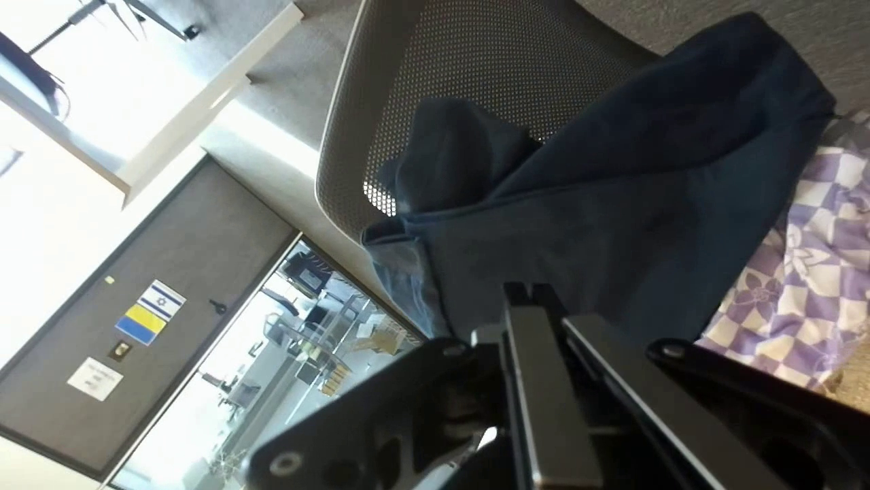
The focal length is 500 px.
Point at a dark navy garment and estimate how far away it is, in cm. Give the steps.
Pixel: (623, 213)
Edge pixels: (376, 269), (813, 151)
Size in the image = √((813 − 376)² + (269 − 151)²) = 453 px
Physical size ≈ 23.4 cm
Depth = focal length × physical size / size in the image = 500 × 23.4 / 453 = 25.8 cm
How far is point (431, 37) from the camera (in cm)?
35.0
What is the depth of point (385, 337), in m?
5.103
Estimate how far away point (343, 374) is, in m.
4.956
